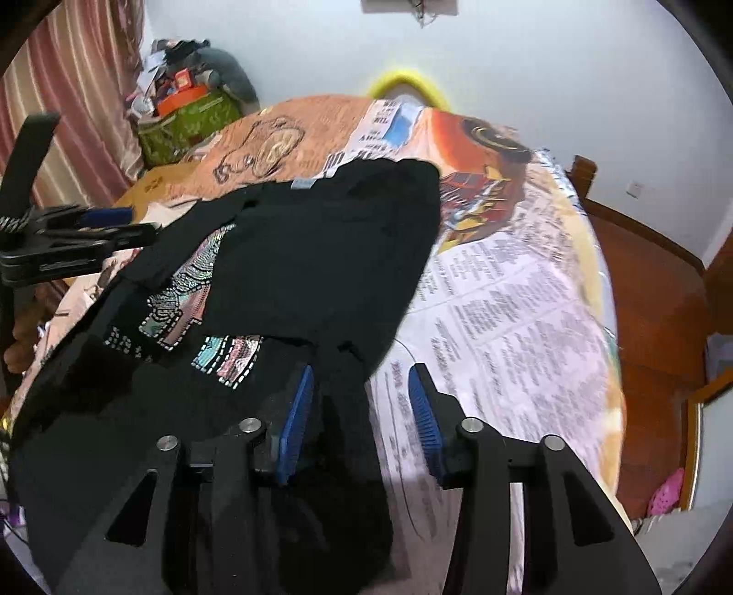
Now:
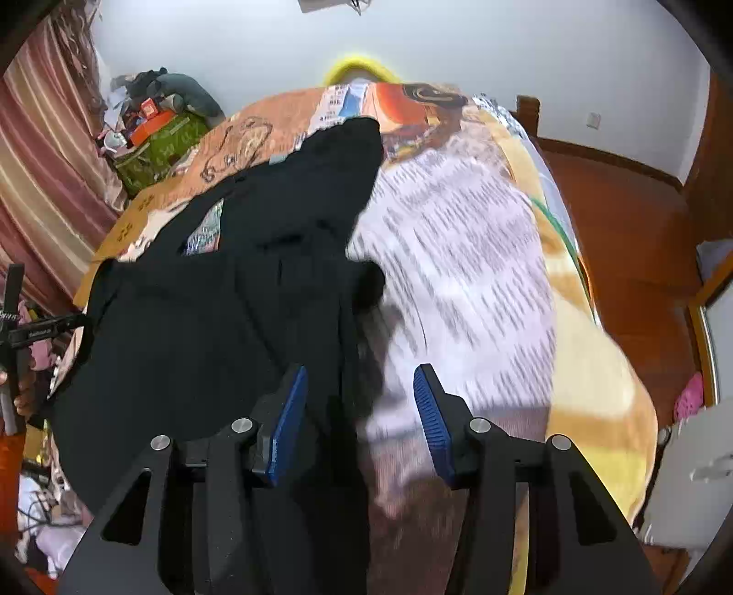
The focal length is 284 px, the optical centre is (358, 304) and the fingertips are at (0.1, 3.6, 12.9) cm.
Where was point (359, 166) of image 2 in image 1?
[411, 235]
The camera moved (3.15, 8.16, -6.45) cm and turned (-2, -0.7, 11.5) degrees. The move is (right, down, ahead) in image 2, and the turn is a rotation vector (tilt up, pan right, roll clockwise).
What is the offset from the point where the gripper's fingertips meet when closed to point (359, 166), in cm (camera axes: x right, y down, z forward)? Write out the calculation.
Same point in image 1: (411, 235)
Lens distortion: too large to triangulate
Depth ~ 28.9 cm
Right of the camera ~ 0.2 cm
Down from the camera ~ -15.4 cm
From the fingertips = (right, down, depth) - fingertips = (0.2, -15.4, 28.9) - (0.1, 3.6, 12.9) = (0.1, -19.0, 16.0) cm
Between the fingers? no
